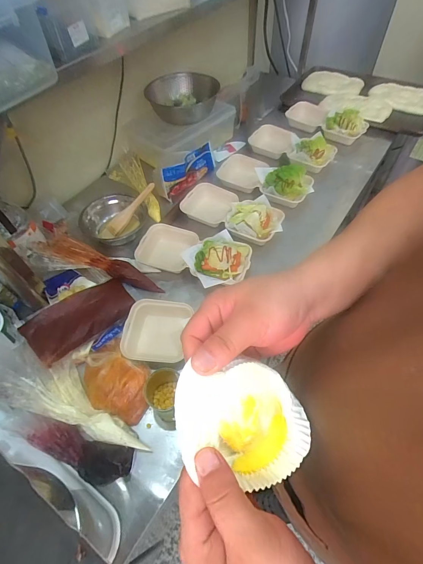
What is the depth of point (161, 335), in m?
0.675
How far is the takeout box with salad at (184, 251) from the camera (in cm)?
83.1
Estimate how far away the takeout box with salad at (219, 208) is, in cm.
92.8
